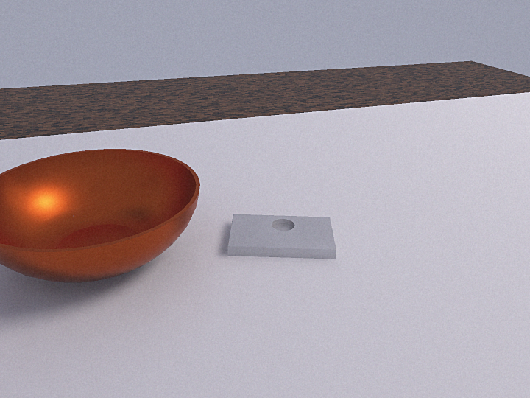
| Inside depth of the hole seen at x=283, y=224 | 4 mm |
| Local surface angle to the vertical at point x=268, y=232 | 90 deg |
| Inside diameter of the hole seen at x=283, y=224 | 19 mm |
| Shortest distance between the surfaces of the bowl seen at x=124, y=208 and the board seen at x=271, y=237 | 35 mm |
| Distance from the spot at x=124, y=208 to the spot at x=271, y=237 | 131 mm |
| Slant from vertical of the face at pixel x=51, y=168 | 13 deg |
